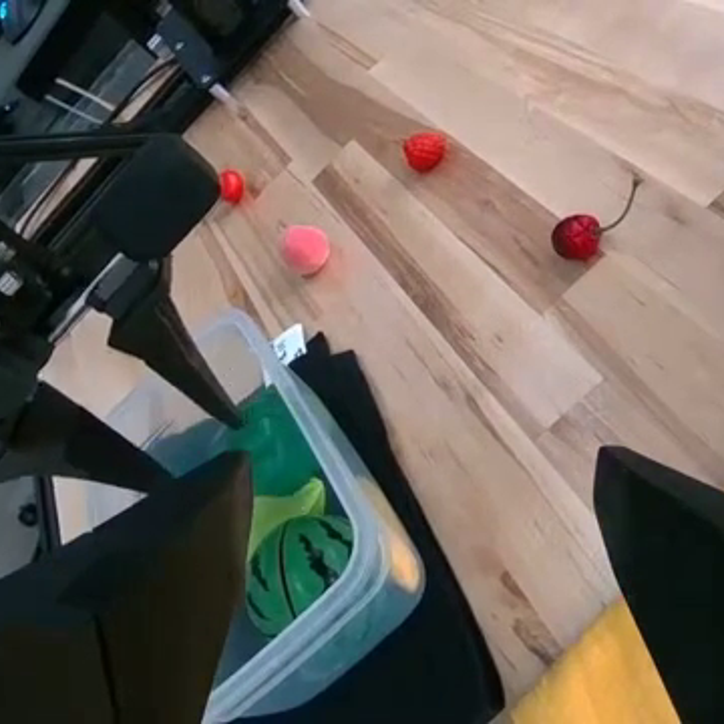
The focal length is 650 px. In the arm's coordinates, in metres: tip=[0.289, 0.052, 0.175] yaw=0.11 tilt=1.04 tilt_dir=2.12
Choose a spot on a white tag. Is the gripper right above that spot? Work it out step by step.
White tag: pixel (292, 342)
Going straight down, the gripper lands at: (697, 625)
Offset right in the image ≈ -0.198 m
Offset up in the image ≈ 0.187 m
Image right, in the arm's axes = (cos(yaw), sin(yaw)) = (cos(0.11), sin(0.11)) = (0.994, 0.110)
Image up, in the arm's axes = (-sin(yaw), cos(yaw)) = (-0.110, 0.994)
Move = offset right · image right + offset up · image up = -0.198 · (0.994, 0.110) + 0.187 · (-0.110, 0.994) = (-0.217, 0.164) m
Goal = tip + move = (0.289, 0.052) + (-0.217, 0.164) = (0.072, 0.216) m
Distance to move = √((-0.217)² + 0.164²) = 0.272 m
Lined up (within 0.02 m)? 0.272 ≥ 0.02, so no
